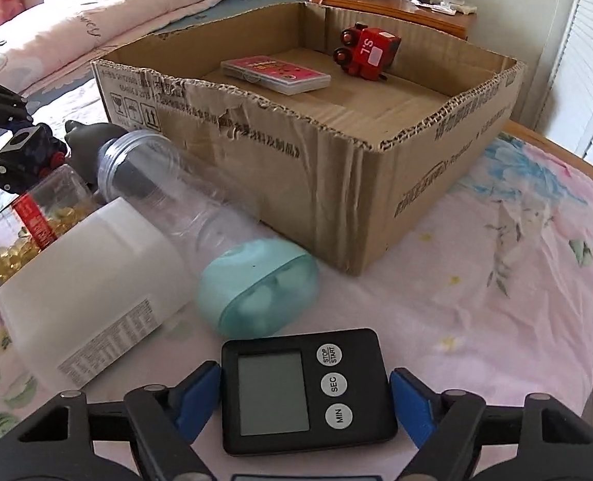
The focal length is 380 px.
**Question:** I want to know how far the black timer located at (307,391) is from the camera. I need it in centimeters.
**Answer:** Approximately 12.7 cm.

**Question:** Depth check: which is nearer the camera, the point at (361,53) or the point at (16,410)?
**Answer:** The point at (16,410).

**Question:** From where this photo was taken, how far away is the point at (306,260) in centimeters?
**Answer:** Approximately 17.5 cm.

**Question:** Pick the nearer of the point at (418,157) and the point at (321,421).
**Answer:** The point at (321,421).

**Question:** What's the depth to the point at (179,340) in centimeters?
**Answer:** Approximately 17.0 cm.

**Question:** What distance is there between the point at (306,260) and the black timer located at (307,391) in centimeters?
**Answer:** Approximately 6.4 cm.

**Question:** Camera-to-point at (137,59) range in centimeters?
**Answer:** Approximately 27.8 cm.

